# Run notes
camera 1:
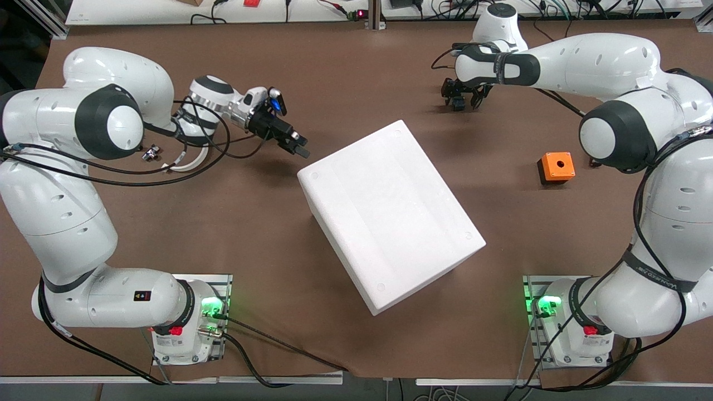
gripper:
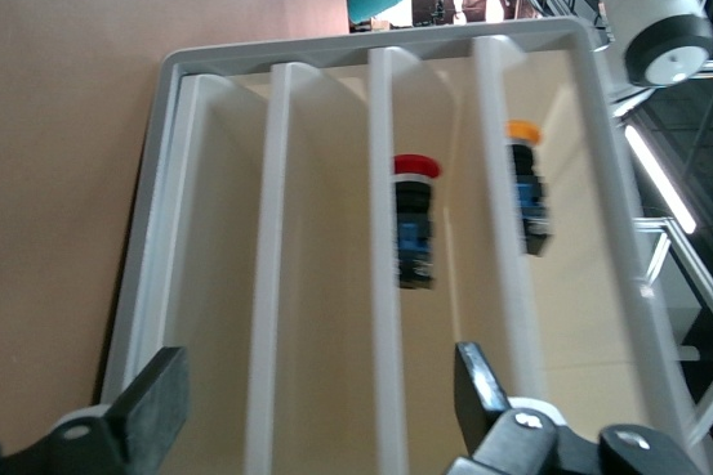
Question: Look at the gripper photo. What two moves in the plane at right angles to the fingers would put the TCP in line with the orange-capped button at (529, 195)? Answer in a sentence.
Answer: Adjust 11.0 cm to the right and 3.8 cm up.

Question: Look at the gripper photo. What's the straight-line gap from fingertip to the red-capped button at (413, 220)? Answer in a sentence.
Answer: I'd put it at 13.8 cm.

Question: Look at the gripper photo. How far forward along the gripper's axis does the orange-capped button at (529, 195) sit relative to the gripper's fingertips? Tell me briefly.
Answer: Something like 12.5 cm.

